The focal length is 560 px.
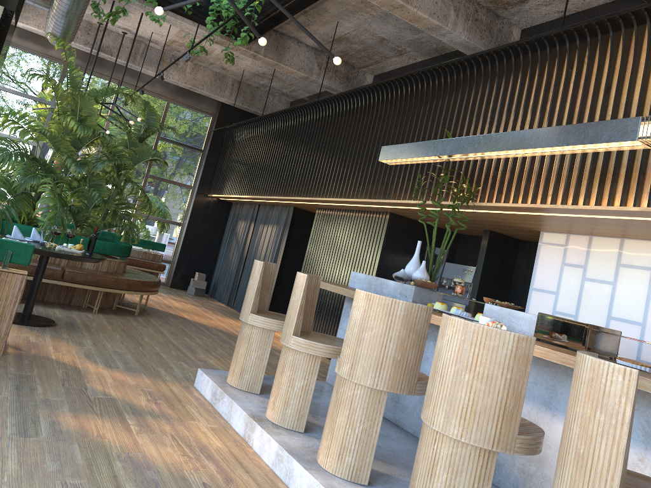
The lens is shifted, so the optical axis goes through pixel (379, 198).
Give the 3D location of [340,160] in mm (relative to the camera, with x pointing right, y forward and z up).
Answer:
(-520, 7527, 513)

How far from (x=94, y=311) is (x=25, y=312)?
1286mm

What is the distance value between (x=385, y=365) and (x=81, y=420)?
186cm

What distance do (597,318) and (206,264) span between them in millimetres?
8985

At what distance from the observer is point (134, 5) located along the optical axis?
757cm

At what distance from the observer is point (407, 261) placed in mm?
7321

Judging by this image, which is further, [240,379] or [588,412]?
[240,379]

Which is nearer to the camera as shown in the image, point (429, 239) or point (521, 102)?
point (521, 102)

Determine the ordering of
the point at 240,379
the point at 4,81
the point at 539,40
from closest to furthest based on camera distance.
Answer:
the point at 240,379
the point at 539,40
the point at 4,81

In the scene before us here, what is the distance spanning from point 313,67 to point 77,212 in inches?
156

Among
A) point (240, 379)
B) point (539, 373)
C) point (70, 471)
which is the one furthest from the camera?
point (240, 379)

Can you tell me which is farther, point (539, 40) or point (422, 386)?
point (539, 40)

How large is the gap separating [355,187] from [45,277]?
3695 millimetres

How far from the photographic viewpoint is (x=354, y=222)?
7.82m

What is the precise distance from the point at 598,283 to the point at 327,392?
259cm

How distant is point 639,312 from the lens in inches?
185

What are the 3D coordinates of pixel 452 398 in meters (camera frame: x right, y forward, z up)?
(0.31, 2.38, -0.84)

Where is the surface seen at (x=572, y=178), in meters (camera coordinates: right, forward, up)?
(1.51, 4.40, 0.16)

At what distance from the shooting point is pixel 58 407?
135 inches

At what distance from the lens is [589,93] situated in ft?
14.7

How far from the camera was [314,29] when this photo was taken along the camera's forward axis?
8.17 metres

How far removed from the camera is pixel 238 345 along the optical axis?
4395 mm

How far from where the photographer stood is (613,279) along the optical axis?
16.3 ft
